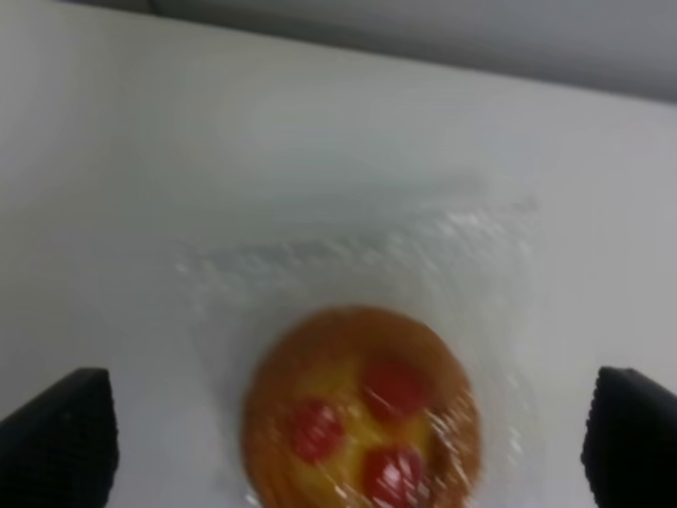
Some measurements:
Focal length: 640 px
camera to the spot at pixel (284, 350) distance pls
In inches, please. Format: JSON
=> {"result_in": 7.5}
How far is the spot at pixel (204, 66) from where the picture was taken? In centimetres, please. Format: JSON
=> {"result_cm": 23.6}
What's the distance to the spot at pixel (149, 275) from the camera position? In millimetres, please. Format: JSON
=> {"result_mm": 224}
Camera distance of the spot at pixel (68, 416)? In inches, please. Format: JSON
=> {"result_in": 3.7}
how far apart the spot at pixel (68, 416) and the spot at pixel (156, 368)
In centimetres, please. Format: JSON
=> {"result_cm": 12.9}
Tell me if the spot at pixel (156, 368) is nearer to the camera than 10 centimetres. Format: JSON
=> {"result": false}
